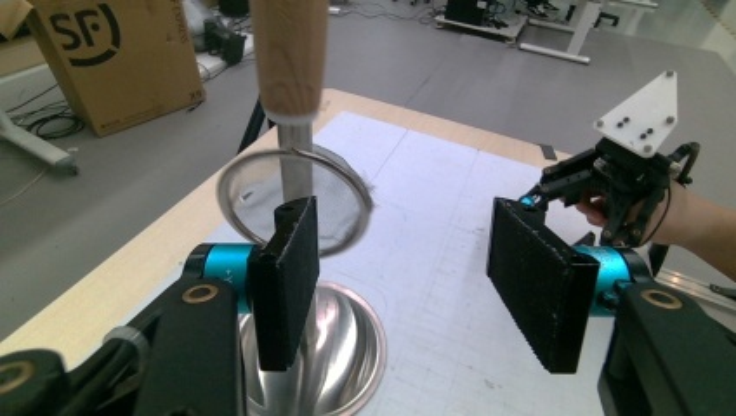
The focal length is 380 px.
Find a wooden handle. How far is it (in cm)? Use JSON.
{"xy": [290, 21], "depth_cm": 15.4}
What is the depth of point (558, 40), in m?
3.118
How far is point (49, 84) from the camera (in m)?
1.917
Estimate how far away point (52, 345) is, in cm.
35.1
